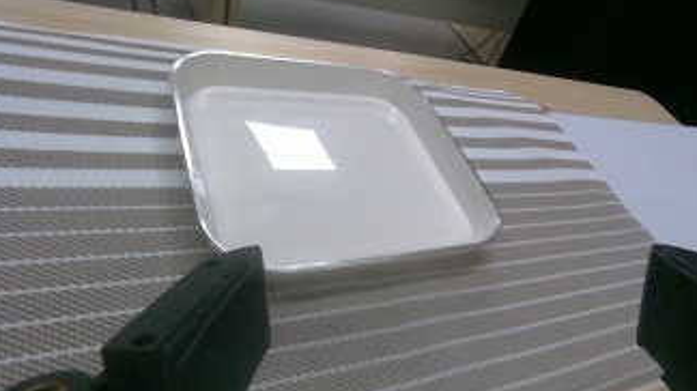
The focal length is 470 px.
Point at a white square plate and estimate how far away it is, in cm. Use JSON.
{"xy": [323, 160], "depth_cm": 25.8}
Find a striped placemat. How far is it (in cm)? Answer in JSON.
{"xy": [405, 349], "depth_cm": 19.8}
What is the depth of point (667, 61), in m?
1.225
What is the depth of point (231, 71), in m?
0.265
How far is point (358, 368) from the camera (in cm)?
18.5
